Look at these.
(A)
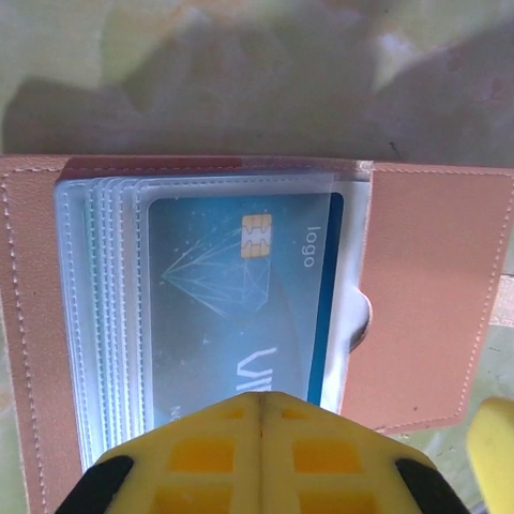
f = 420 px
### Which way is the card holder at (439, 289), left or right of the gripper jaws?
right

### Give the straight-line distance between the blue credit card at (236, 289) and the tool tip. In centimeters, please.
2.6

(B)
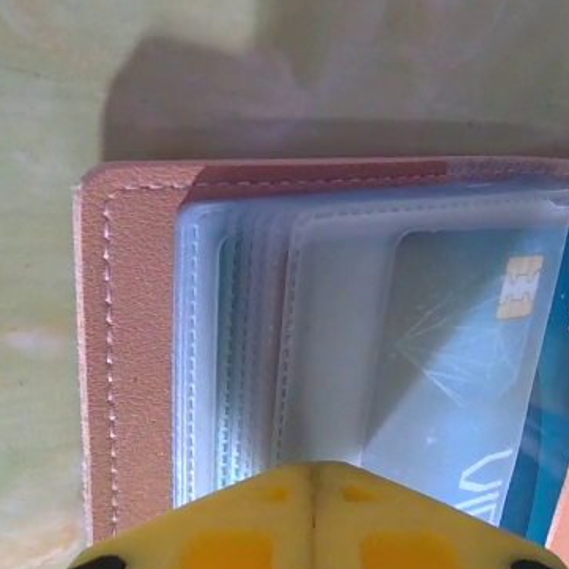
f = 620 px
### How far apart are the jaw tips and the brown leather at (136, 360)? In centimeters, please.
3.2

